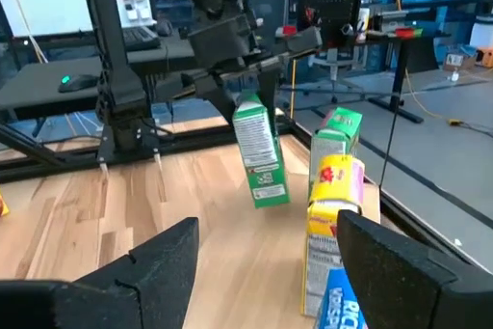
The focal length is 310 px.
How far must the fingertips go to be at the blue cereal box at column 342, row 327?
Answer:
2.5 inches
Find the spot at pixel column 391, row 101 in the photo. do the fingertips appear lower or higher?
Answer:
lower
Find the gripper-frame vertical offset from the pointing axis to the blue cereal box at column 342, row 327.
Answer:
down by 2.2 inches
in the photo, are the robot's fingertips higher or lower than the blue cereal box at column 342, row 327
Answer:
higher
